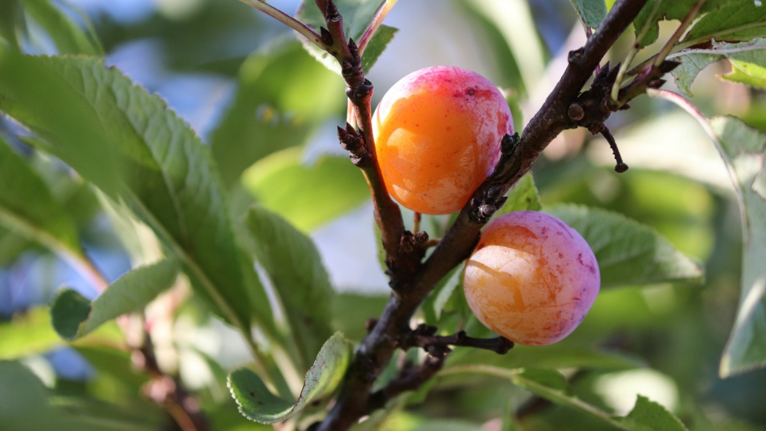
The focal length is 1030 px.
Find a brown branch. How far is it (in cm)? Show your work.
Position in the image: (447, 340)
Edge pixels: (399, 338), (512, 345)
Size in the image = √((512 − 399)² + (345 − 338)²) = 113 px
Real size ≈ 2.5 cm
Depth = focal length × real size ÷ size in the image = 1030 × 2.5 ÷ 113 = 22.8 cm
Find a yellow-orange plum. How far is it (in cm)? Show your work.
Position in the image: (440, 136)
Edge pixels: (407, 207), (470, 71)
Size in the image = √((470 − 407)² + (207 − 71)²) = 150 px
Real size ≈ 3.1 cm
Depth = focal length × real size ÷ size in the image = 1030 × 3.1 ÷ 150 = 21.3 cm
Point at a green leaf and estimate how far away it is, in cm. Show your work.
Position in the image: (294, 278)
Edge pixels: (257, 205), (320, 347)
Size in the image = √((320 − 257)² + (347 − 205)²) = 155 px
Real size ≈ 4.0 cm
Depth = focal length × real size ÷ size in the image = 1030 × 4.0 ÷ 155 = 26.6 cm
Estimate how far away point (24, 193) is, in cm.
29.9
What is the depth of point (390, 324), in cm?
23.3
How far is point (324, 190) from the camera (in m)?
0.346
